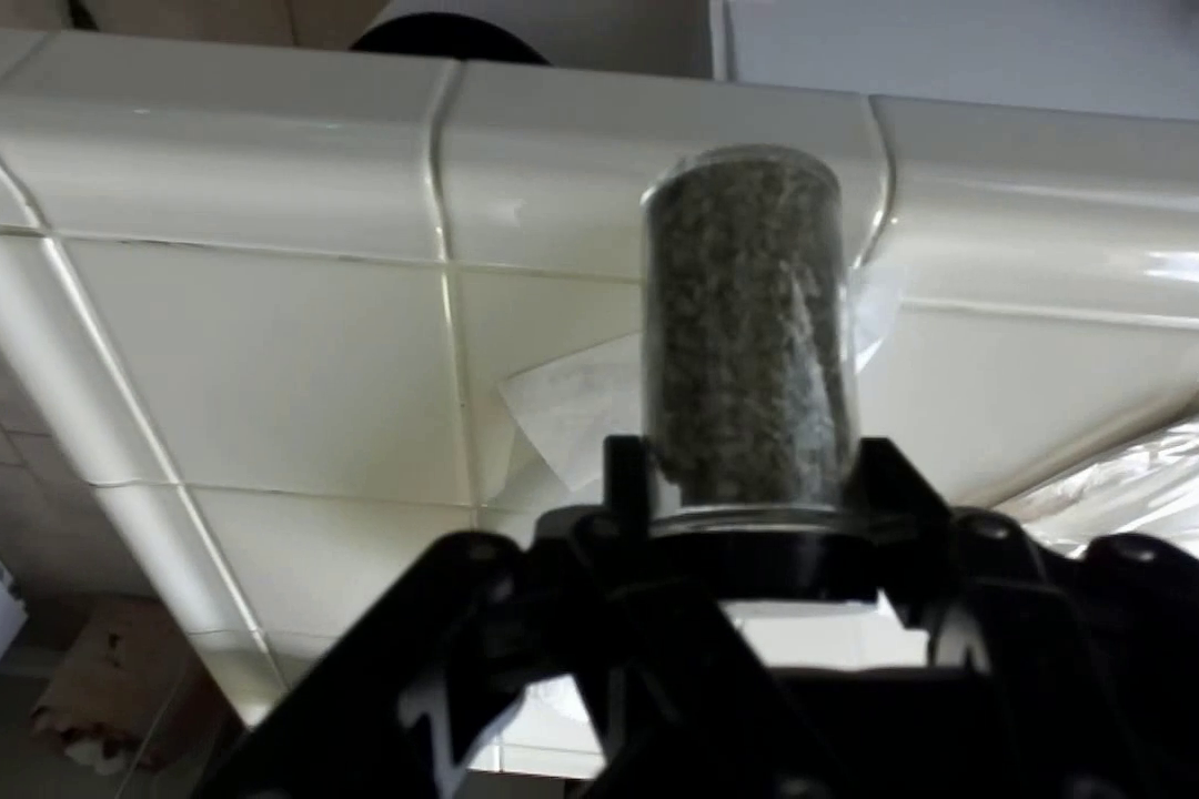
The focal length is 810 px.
Edge to edge, how wide is the spice bottle at pixel column 749, row 333? Reply in plain English. For the spice bottle at pixel column 749, row 333, the width is 37 millimetres.
How far away does the spice bottle at pixel column 749, row 333 sit from the point where this was shot? Reply in plain English. By my estimate, the spice bottle at pixel column 749, row 333 is 139 millimetres from the camera.
